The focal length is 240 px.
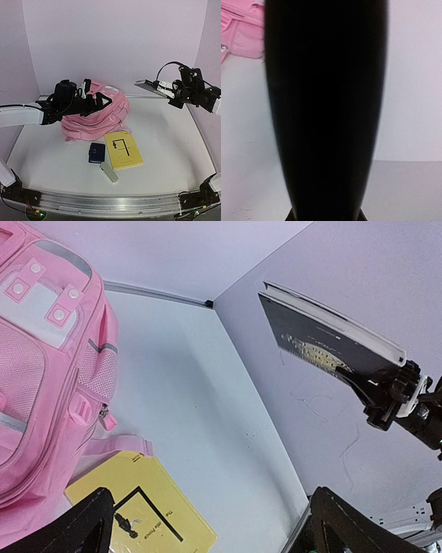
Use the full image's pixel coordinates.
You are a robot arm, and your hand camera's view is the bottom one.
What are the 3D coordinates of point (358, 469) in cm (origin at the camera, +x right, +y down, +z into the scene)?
(42.3, 25.6, 57.3)

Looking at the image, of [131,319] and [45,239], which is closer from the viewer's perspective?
[45,239]

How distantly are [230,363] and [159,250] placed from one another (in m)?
0.363

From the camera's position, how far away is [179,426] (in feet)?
1.403

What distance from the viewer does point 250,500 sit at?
461 millimetres

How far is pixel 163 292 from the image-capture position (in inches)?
24.49

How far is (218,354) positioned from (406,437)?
588 millimetres

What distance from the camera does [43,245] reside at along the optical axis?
0.222 meters

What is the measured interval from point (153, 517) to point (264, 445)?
384 millimetres

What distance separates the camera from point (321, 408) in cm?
63.4

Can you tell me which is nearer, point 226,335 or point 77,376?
point 77,376

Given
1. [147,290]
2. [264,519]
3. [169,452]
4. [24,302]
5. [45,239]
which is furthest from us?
[147,290]

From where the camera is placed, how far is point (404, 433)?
49.2cm

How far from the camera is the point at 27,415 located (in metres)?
0.162

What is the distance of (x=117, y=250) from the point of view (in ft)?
1.370

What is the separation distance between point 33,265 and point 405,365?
1.380 feet

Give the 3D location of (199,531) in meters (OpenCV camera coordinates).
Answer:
(-0.024, 0.239, 0.328)

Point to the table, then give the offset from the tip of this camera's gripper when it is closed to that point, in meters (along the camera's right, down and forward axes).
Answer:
[187, 380], offset (-0.061, -0.057, 0.412)
